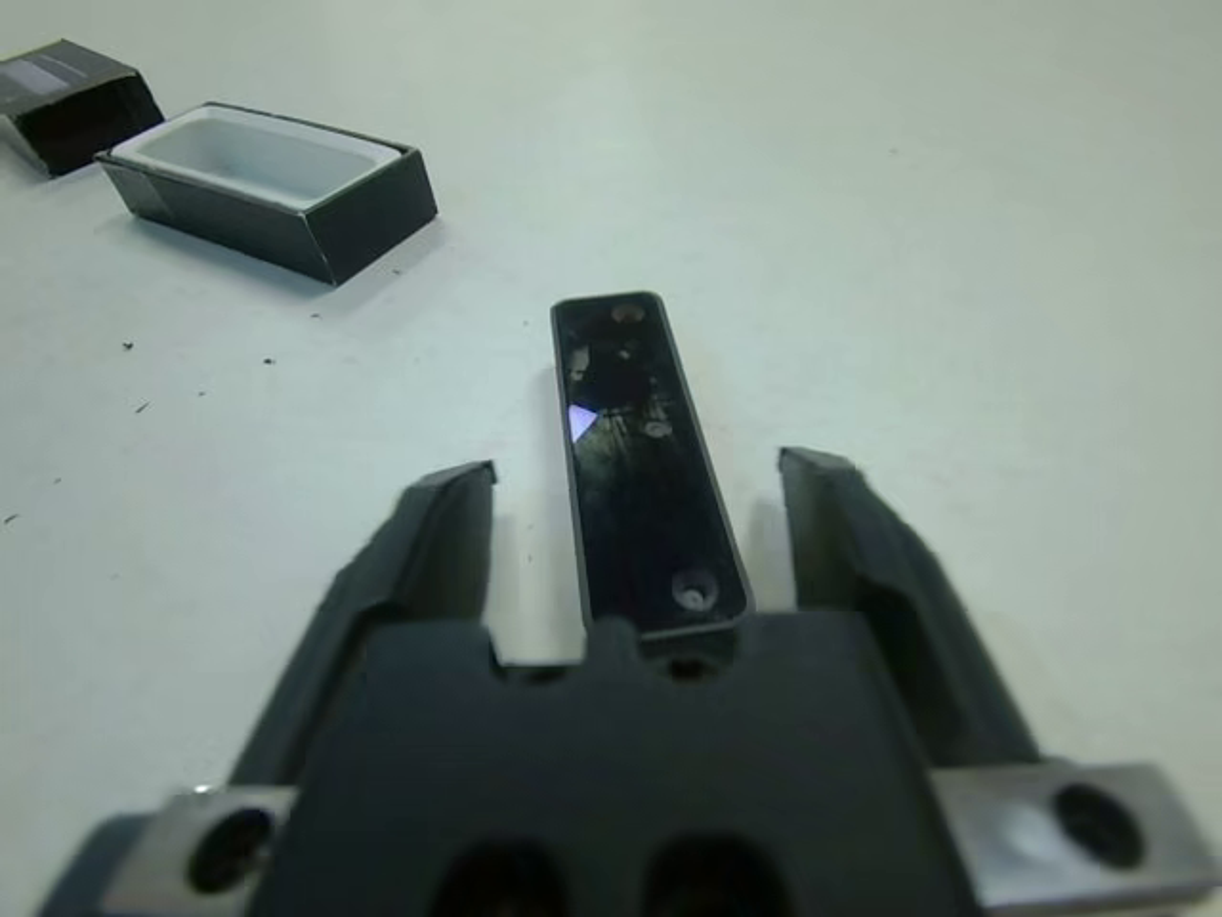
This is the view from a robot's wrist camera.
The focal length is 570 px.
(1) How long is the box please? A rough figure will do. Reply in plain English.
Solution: Lengthwise, the box comes in at around 0.11 metres.
